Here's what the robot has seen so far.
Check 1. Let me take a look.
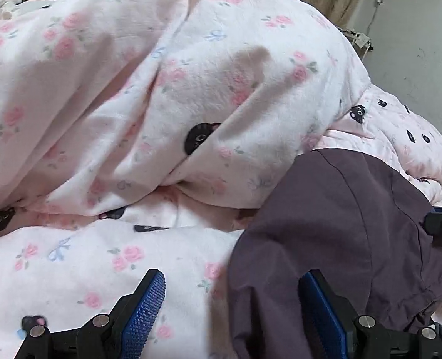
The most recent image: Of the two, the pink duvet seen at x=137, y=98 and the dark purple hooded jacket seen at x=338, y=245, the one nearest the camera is the dark purple hooded jacket.
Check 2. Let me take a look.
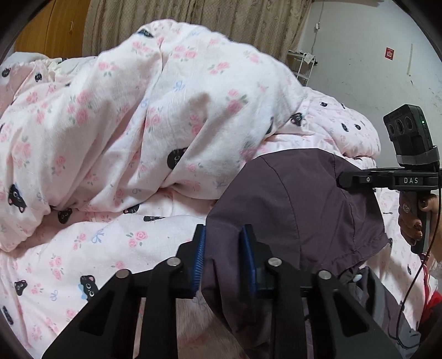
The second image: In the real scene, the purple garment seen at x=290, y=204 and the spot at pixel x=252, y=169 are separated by 4.3 centimetres, point to point.
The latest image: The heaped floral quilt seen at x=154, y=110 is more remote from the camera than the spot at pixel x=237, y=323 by 6.2 centimetres.
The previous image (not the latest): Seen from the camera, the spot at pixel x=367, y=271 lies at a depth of 10.5 centimetres.
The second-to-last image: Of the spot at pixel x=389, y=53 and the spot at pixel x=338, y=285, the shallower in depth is the spot at pixel x=338, y=285.
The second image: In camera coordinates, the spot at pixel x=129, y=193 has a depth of 18.2 centimetres.
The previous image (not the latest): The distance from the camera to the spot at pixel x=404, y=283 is 11.6 centimetres.
